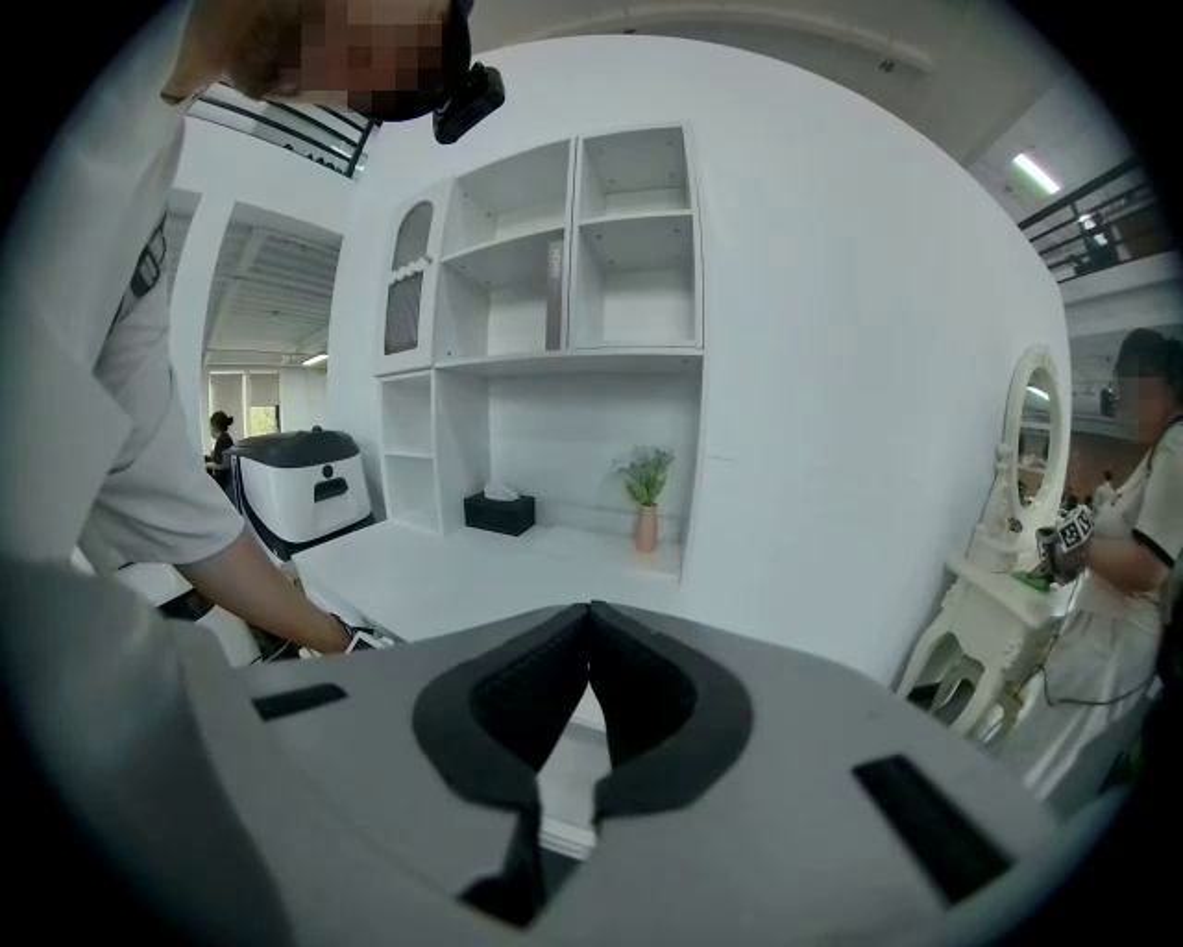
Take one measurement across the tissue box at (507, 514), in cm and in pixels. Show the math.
Real size ≈ 23.1 cm
Edge pixels: (465, 511), (535, 517)
Size in the image = √((535 − 465)² + (517 − 511)²) = 70 px
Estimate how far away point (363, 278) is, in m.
1.080
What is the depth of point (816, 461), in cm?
65.6
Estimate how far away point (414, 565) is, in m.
0.623
